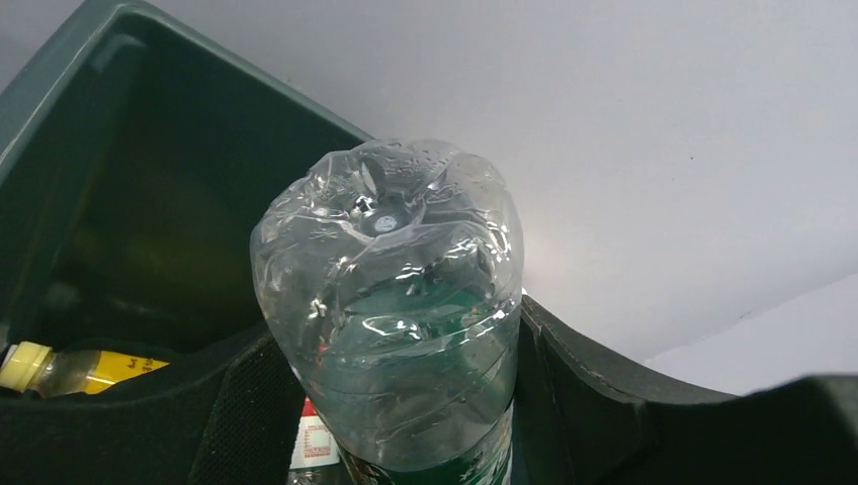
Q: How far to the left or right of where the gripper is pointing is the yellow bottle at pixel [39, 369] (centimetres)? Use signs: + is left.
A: 26.1
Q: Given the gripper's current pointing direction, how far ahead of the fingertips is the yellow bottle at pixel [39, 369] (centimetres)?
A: 4.8
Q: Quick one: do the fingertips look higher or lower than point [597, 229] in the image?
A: lower
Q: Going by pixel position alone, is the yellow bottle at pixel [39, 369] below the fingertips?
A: yes
